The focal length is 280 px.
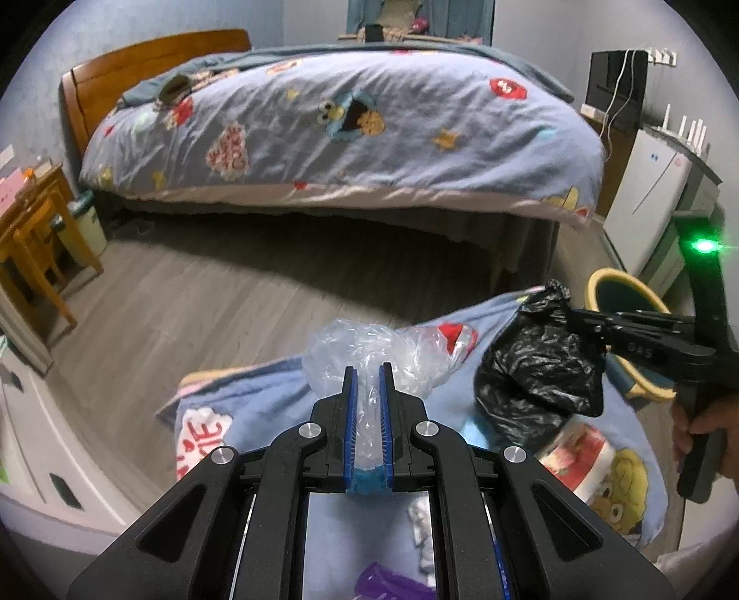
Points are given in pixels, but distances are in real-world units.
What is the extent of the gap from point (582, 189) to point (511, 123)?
0.166 meters

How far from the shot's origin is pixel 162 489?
1.155 feet

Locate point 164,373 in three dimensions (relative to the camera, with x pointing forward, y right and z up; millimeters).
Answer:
(520, -476, -158)

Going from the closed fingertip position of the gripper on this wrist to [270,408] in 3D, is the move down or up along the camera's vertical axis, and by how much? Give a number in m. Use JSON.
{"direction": "down", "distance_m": 0.063}

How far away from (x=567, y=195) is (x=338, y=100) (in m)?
0.466

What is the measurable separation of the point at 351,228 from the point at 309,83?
46.4 cm

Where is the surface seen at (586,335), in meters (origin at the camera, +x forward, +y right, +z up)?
(0.187, 0.182, -0.026)

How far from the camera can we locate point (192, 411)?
239mm

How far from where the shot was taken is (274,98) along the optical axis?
502 mm

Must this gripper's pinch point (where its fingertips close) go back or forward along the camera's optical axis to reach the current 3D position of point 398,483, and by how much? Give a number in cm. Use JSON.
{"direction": "back", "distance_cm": 6.6}

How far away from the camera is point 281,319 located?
24.91 inches

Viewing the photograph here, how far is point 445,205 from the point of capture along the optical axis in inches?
18.40

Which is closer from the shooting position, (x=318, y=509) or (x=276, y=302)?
(x=318, y=509)

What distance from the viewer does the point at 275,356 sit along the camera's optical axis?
0.569 metres

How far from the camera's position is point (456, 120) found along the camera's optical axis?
1.363ft

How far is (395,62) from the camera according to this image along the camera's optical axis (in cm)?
43.6

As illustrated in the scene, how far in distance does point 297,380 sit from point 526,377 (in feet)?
0.689

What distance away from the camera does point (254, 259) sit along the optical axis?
0.770m

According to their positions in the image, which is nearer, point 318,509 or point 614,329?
point 614,329

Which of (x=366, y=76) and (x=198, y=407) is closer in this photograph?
(x=198, y=407)

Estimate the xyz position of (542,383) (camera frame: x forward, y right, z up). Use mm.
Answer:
(196, 142, -64)

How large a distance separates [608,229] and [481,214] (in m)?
0.910

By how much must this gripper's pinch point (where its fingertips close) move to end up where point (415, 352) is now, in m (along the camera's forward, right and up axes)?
(0.014, 0.024, 0.010)

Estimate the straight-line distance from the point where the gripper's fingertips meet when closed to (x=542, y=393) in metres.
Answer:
0.160

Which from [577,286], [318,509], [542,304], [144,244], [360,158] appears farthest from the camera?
[144,244]

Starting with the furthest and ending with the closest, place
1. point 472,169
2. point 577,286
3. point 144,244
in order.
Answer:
point 144,244, point 577,286, point 472,169

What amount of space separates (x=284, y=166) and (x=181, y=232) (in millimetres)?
610
